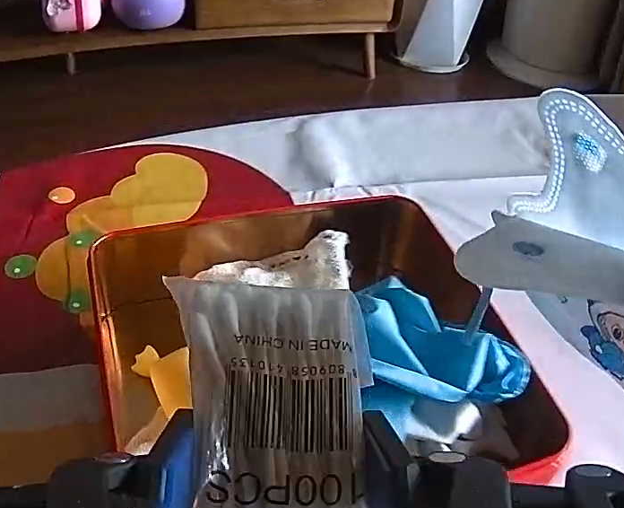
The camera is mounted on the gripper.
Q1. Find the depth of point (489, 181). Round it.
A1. From the viewpoint of this photo, point (489, 181) is 50 centimetres away.

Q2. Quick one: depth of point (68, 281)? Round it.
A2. The z-distance from the camera to point (68, 281) is 38 centimetres.

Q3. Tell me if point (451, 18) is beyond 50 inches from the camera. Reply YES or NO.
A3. YES

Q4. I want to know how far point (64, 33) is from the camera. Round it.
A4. Point (64, 33) sits 146 centimetres from the camera.

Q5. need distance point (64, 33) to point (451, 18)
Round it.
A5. From point (64, 33) to point (451, 18) it is 98 centimetres.

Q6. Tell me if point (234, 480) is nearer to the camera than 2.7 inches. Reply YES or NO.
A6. NO

